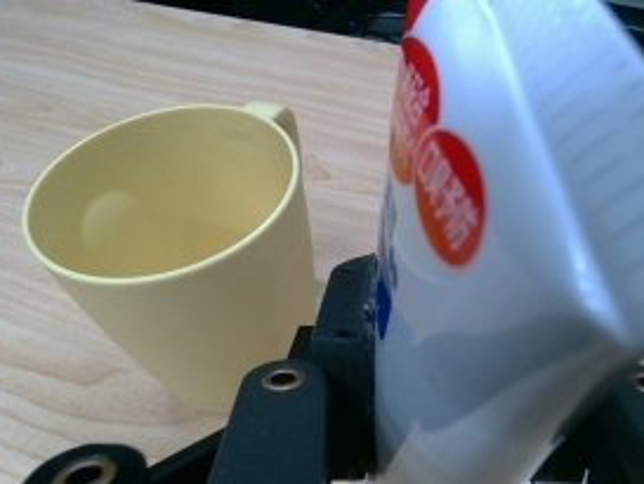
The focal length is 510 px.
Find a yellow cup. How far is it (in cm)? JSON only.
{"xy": [166, 220], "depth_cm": 21.4}
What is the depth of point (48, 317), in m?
0.26
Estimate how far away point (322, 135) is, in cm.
34.7
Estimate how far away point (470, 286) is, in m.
0.06
